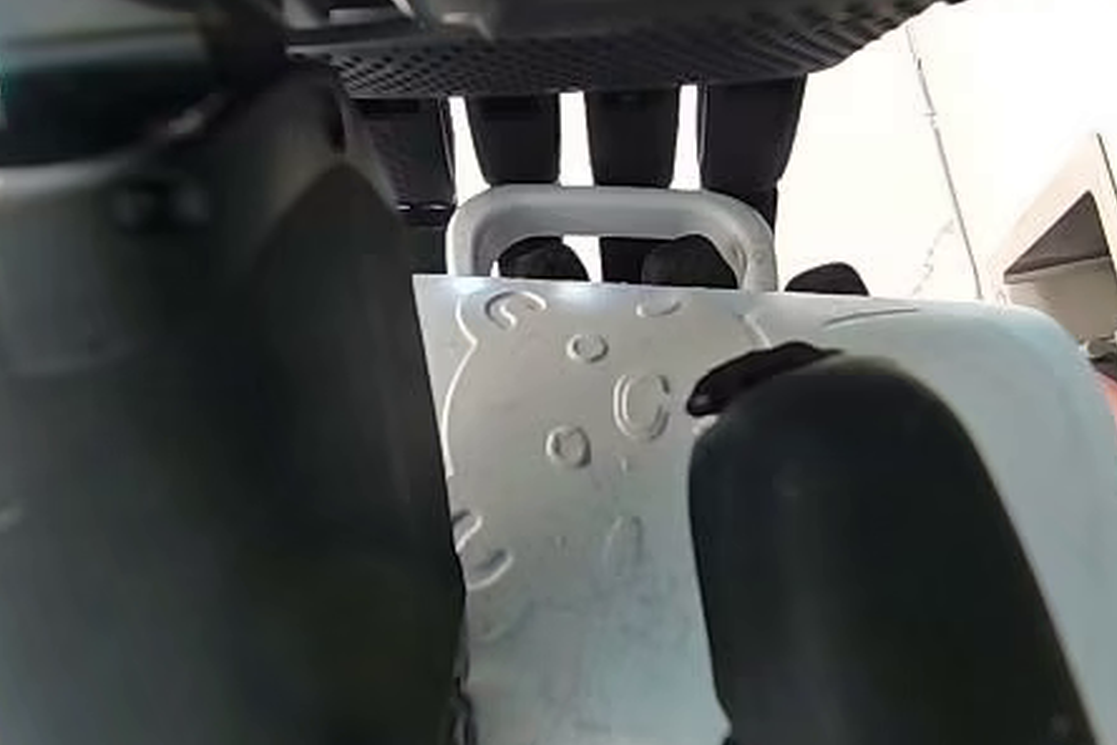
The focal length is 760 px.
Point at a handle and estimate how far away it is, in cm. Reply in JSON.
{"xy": [501, 217], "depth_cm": 13.0}
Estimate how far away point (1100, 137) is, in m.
0.356
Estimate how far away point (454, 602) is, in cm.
6.7
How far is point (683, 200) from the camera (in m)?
0.134
